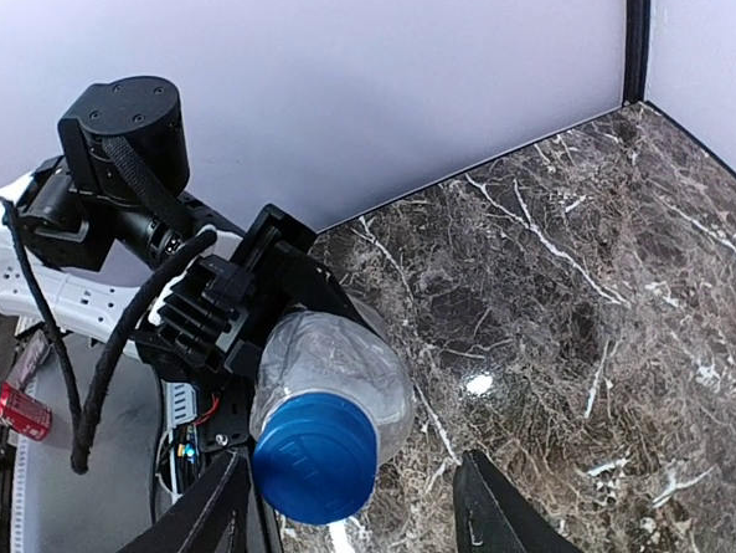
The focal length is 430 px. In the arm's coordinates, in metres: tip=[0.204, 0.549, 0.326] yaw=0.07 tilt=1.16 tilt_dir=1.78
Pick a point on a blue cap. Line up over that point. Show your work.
Blue cap: at (315, 454)
Going straight down, the gripper lands at: (353, 471)
Offset right in the image ≈ -0.004 m
Offset up in the image ≈ 0.001 m
Image right, in the arm's axes = (cos(yaw), sin(yaw)) = (cos(0.07), sin(0.07)) = (0.998, 0.070)
Image up, in the arm's axes = (-sin(yaw), cos(yaw)) = (-0.070, 0.998)
Move = offset right * image right + offset up * image up = -0.004 * (0.998, 0.070) + 0.001 * (-0.070, 0.998) = (-0.004, 0.001) m
Target = tip + move = (0.204, 0.549) + (-0.004, 0.001) = (0.200, 0.550) m
Distance to move = sqrt((-0.004)^2 + 0.001^2) = 0.004 m
Lined up before the move (within 0.02 m)? 0.004 < 0.02, so yes
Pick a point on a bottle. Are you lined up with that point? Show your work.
Bottle: at (332, 413)
Going straight down, the gripper lands at: (353, 471)
Offset right in the image ≈ -0.001 m
Offset up in the image ≈ 0.012 m
Image right, in the arm's axes = (cos(yaw), sin(yaw)) = (cos(0.07), sin(0.07)) = (0.998, 0.070)
Image up, in the arm's axes = (-sin(yaw), cos(yaw)) = (-0.070, 0.998)
Move = offset right * image right + offset up * image up = -0.001 * (0.998, 0.070) + 0.012 * (-0.070, 0.998) = (-0.002, 0.012) m
Target = tip + move = (0.204, 0.549) + (-0.002, 0.012) = (0.202, 0.561) m
Distance to move = sqrt((-0.002)^2 + 0.012^2) = 0.012 m
Lined up (within 0.02 m)? 0.012 < 0.02, so yes
